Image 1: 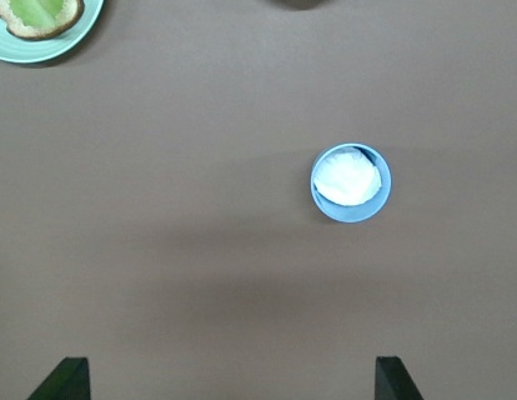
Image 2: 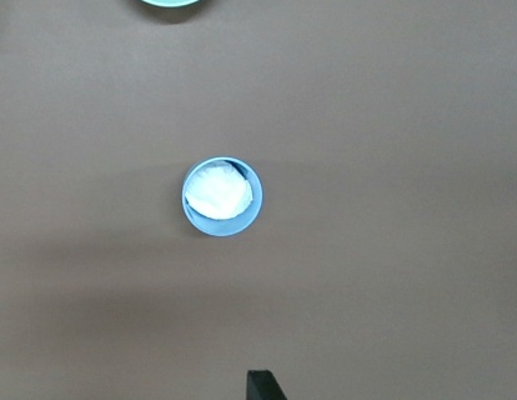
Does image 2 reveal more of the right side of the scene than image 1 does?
yes
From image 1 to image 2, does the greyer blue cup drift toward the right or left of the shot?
left
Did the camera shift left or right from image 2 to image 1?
left
